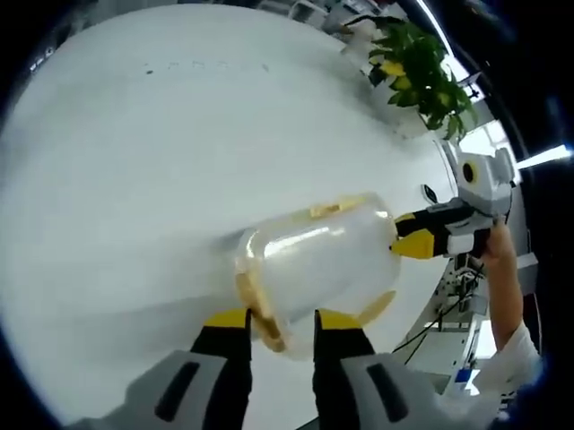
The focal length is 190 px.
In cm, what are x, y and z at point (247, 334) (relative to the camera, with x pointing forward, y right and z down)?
(8.3, -1.9, 5.7)

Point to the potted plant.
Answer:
(419,63)

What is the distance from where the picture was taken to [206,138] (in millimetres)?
190

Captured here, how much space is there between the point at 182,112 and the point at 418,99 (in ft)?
1.628

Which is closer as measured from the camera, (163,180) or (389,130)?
(163,180)

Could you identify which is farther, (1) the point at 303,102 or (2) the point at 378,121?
(2) the point at 378,121

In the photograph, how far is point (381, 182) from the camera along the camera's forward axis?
332 millimetres

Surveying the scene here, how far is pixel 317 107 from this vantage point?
295 mm

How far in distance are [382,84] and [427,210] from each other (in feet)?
1.419

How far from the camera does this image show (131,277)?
126 millimetres

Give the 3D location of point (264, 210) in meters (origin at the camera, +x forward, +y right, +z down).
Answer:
(0.204, -0.022, -0.012)

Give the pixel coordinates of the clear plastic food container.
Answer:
(314, 260)

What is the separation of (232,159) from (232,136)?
0.112 feet

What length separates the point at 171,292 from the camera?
0.143 metres

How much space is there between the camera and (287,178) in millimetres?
228

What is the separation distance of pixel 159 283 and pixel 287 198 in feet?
0.547

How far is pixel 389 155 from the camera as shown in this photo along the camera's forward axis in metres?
0.384

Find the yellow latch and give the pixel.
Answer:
[258,305]

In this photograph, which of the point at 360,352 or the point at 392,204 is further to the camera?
the point at 392,204

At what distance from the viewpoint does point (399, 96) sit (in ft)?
1.040
